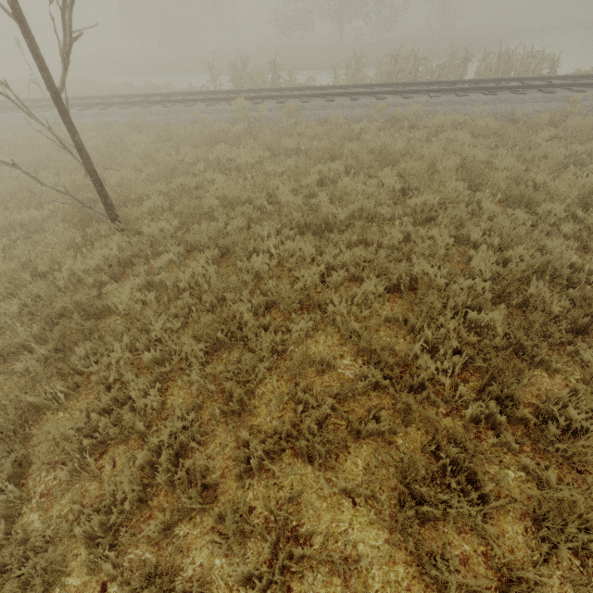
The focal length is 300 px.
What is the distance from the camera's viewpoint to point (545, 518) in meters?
2.56

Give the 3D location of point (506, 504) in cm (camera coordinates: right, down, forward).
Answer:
(181, 180, 256)

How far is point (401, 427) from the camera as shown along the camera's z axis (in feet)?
10.7

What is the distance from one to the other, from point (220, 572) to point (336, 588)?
3.17 ft

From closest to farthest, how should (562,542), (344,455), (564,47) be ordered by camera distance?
(562,542)
(344,455)
(564,47)

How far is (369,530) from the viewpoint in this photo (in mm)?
2639

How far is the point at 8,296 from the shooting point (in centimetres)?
468

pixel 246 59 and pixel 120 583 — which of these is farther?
pixel 246 59

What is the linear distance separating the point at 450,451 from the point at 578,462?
3.92 ft

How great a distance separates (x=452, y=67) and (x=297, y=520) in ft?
68.7

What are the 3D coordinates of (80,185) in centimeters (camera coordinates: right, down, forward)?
(-546, -279, 748)

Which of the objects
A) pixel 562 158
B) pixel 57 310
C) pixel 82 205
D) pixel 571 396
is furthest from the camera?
pixel 562 158

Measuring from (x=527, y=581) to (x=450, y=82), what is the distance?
15.8m

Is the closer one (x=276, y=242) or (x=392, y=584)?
(x=392, y=584)

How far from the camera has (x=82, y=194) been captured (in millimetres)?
7312

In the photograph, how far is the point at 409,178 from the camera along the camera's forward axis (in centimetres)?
698

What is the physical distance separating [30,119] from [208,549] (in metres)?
18.2

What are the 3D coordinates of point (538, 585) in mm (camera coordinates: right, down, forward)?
(1786, 2127, 2186)

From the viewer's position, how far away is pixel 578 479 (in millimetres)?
2684

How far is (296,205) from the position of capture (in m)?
6.27

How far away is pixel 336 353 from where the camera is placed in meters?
3.95

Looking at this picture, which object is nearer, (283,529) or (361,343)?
(283,529)

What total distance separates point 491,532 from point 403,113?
1209 centimetres
